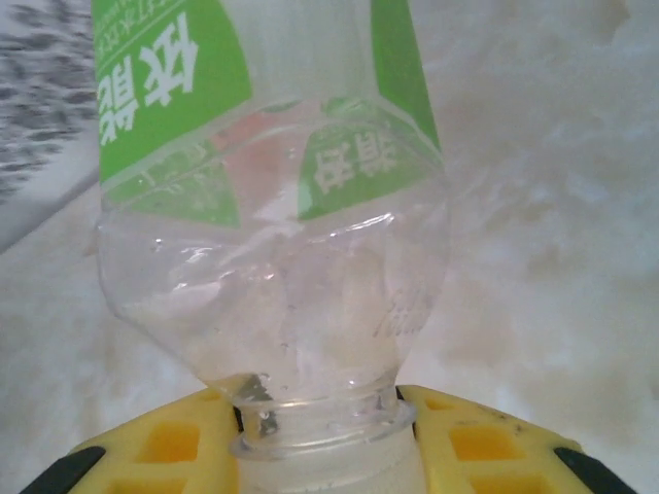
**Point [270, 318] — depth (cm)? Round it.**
7 centimeters

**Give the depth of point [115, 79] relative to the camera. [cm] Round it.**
6 centimeters

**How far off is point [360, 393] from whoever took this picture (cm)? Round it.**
7 centimeters

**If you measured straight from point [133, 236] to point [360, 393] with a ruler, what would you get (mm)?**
46 millimeters

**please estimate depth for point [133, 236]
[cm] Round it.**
7 centimeters

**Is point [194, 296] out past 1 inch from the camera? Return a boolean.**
True

